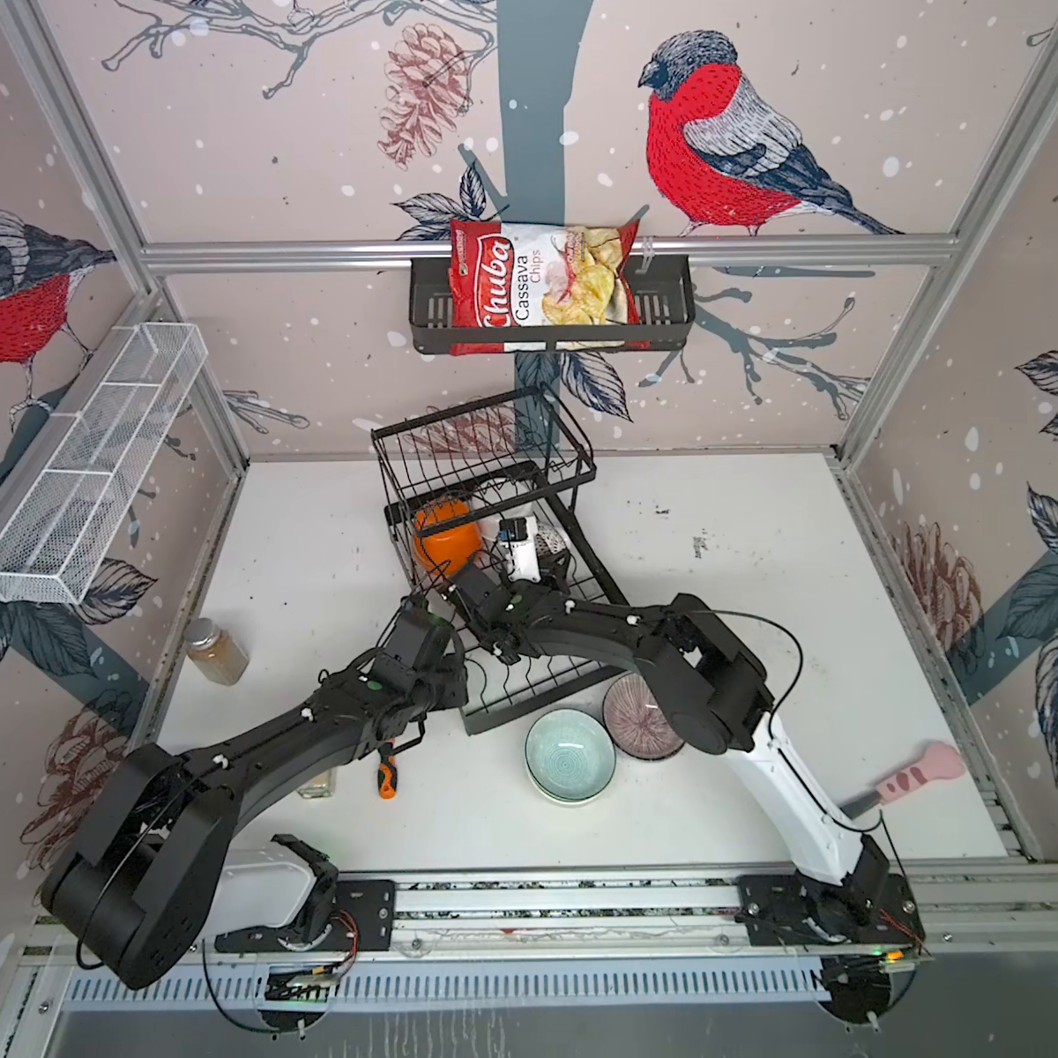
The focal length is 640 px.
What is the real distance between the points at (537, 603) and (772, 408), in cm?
71.8
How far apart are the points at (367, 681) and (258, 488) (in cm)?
66.5
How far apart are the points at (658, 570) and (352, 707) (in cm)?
60.8
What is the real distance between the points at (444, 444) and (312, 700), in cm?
73.5
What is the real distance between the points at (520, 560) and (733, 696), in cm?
35.9
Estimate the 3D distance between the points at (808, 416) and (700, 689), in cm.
81.6
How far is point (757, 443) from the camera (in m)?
1.272
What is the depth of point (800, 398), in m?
1.187
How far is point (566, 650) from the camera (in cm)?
70.0
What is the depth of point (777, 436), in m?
1.250
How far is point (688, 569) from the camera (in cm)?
106.7
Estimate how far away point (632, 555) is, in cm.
108.4
